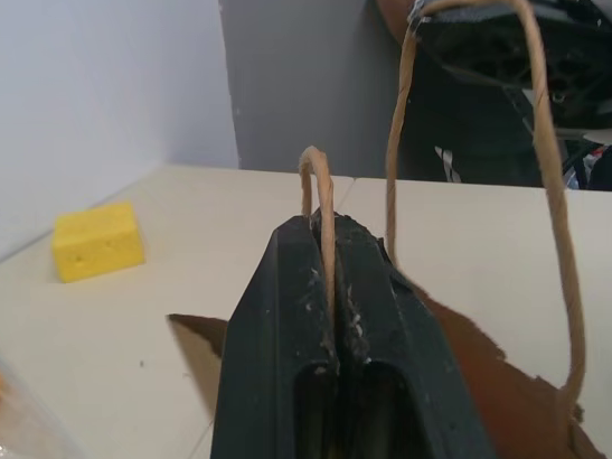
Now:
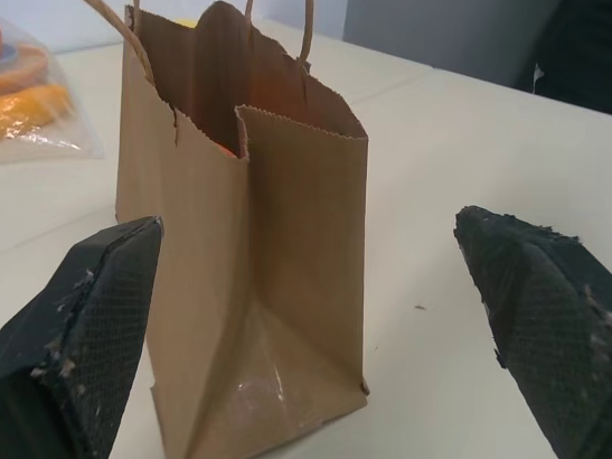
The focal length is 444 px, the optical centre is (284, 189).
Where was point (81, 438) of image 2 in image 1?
on the gripper
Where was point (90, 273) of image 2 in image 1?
on the gripper
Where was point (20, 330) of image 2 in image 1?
on the gripper
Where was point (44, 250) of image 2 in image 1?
out of view
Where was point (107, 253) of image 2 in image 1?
on the gripper
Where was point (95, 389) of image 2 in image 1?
on the gripper
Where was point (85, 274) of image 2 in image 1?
on the gripper
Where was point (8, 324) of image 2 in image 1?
on the gripper
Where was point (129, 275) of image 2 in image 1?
on the gripper
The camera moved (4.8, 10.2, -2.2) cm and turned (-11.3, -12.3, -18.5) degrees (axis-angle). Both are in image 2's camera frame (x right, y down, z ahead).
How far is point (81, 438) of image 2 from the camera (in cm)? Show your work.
In image 1: it moves with the camera, so can't triangulate
Depth ≈ 6.2 cm
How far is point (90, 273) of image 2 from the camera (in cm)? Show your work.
In image 1: it moves with the camera, so can't triangulate
Depth ≈ 6.9 cm
